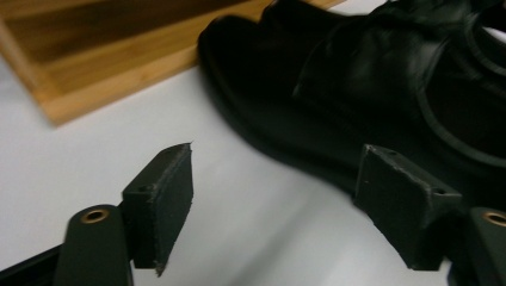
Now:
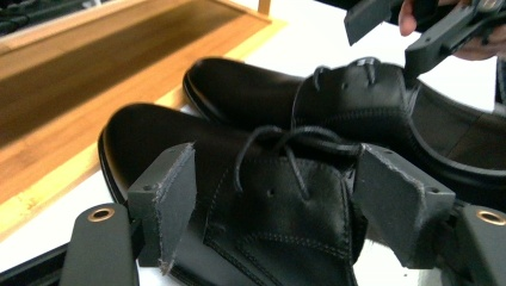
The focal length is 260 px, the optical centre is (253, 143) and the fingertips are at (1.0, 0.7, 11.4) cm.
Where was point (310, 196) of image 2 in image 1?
[390, 48]
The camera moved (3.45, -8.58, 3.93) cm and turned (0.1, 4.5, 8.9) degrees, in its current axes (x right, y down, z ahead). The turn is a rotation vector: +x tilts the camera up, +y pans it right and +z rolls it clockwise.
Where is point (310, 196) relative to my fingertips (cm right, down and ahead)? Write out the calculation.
Match in image 1: (390, 48)
Lens distortion: small
Corrected for the turn = (390, 48) rotated by (-0.1, -4.5, -8.9) degrees = (349, 34)
Parallax in y = 34 − 196 = -162 px
Pixels from centre = 34 − 143 = -109 px
Depth = (focal length × move down − pixels from centre × move ahead) / parallax = (260 × (-8.58) − (-109) × 3.93) / (-162) = (-2230.8 − (-428.37)) / (-162) = -1802.43 / (-162) = 11.1 cm
Right of the camera = (x − centre x) × depth / focal length = (310 − 253) × 11.1 / 260 = 2.4 cm
Down from the camera = (y − centre y) × depth / focal length = (196 − 143) × 11.1 / 260 = 2.3 cm
Offset = (right, down, depth) − fingertips = (2.4, 2.3, 11.1) − (1.0, 0.7, 11.4) = (1.4, 1.6, -0.3) cm
If I closed now, would that point be between the fingertips? maybe
